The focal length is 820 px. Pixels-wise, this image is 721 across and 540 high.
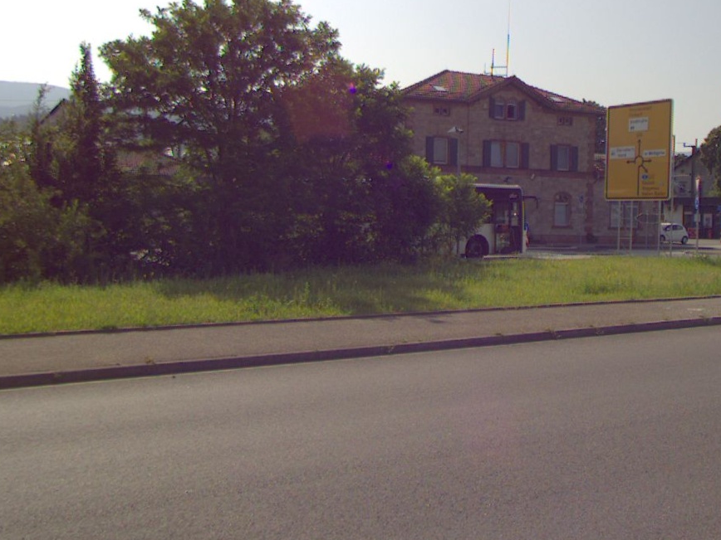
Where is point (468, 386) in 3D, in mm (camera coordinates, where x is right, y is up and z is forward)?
(1091, -1121, 8143)

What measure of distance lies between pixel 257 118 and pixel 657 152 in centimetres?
1611

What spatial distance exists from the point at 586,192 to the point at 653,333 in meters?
44.5

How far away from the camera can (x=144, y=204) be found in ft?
61.4

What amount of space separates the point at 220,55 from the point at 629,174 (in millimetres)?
18247

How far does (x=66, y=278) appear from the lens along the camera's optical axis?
47.1ft

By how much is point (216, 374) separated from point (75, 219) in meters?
8.11

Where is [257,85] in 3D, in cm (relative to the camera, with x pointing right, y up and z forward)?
(-240, 423, 1956)

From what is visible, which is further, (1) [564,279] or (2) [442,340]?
(1) [564,279]

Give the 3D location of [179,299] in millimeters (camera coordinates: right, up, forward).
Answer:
(-2705, -419, 12629)

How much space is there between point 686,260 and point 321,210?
37.9 feet

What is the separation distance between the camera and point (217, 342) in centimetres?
1002

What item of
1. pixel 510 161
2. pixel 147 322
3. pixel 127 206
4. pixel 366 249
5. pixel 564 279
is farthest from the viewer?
pixel 510 161

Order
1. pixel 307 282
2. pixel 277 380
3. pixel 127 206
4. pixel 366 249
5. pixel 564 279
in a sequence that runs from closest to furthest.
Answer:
pixel 277 380 < pixel 307 282 < pixel 564 279 < pixel 127 206 < pixel 366 249

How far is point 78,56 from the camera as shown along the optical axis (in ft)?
63.5

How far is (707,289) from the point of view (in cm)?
1788

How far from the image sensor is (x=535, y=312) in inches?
523

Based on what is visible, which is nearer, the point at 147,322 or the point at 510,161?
the point at 147,322

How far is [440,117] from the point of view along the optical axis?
50.9 metres

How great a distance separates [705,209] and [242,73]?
6170 centimetres

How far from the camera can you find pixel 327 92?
20.7m

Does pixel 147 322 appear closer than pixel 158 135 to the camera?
Yes

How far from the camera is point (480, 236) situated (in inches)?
1284
